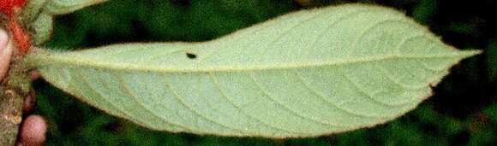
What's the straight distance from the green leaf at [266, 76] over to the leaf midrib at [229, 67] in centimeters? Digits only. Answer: 1.8
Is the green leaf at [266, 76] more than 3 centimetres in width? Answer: Yes
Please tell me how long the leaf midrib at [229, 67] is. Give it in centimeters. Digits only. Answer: 20.4
